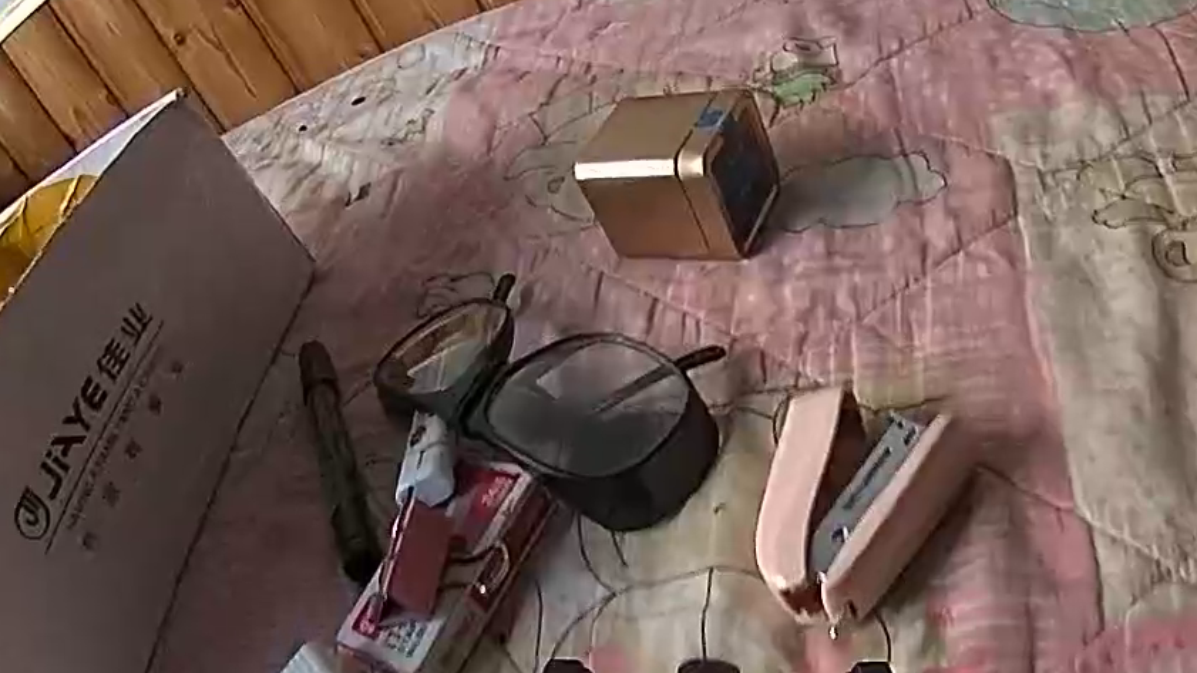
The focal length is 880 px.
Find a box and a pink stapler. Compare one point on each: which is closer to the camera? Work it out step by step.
Box: at (679, 178), depth ≈ 27.4 cm
Pink stapler: at (853, 500), depth ≈ 20.5 cm
Compare the depths: 20.5 < 27.4
Closer to the camera: pink stapler
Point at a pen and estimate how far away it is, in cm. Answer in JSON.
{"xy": [339, 467], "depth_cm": 28.7}
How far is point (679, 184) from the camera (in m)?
0.275
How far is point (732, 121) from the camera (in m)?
0.279
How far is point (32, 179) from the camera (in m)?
0.669
